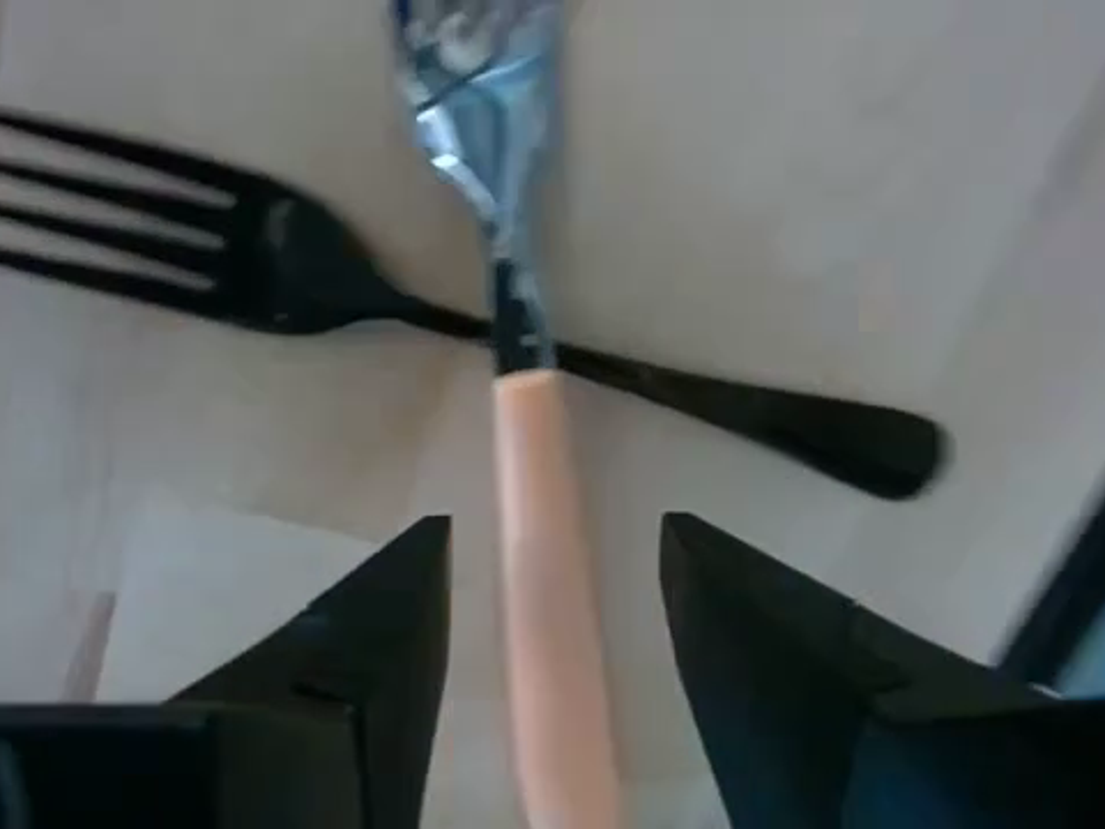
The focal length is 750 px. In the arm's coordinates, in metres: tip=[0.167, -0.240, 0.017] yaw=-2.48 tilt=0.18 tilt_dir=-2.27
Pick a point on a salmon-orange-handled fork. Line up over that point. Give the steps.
Salmon-orange-handled fork: at (544, 574)
Where the gripper would land: (533, 496)
Offset right in the picture ≈ 0.003 m
Offset up in the picture ≈ -0.015 m
Picture right, in the arm's axes = (cos(yaw), sin(yaw)) = (cos(-2.48), sin(-2.48)) = (-0.789, -0.614)
Picture up, in the arm's axes = (-sin(yaw), cos(yaw)) = (0.614, -0.789)
Move = offset right · picture right + offset up · picture up = 0.003 · (-0.789, -0.614) + (-0.015) · (0.614, -0.789) = (-0.012, 0.010) m
Target = tip + move = (0.167, -0.240) + (-0.012, 0.010) = (0.155, -0.230) m
Distance to move = √((-0.012)² + 0.010²) = 0.016 m
Lined up already (within 0.02 m)? 0.016 < 0.02, so yes
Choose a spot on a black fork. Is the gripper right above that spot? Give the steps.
Black fork: at (284, 242)
Where the gripper would land: (533, 496)
Offset right in the picture ≈ -0.039 m
Offset up in the picture ≈ 0.043 m
Picture right, in the arm's axes = (cos(yaw), sin(yaw)) = (cos(-2.48), sin(-2.48)) = (-0.789, -0.614)
Picture up, in the arm's axes = (-sin(yaw), cos(yaw)) = (0.614, -0.789)
Move = offset right · picture right + offset up · picture up = -0.039 · (-0.789, -0.614) + 0.043 · (0.614, -0.789) = (0.057, -0.010) m
Target = tip + move = (0.167, -0.240) + (0.057, -0.010) = (0.224, -0.250) m
Distance to move = √(0.057² + (-0.010)²) = 0.058 m
Lined up (within 0.02 m)? 0.058 ≥ 0.02, so no
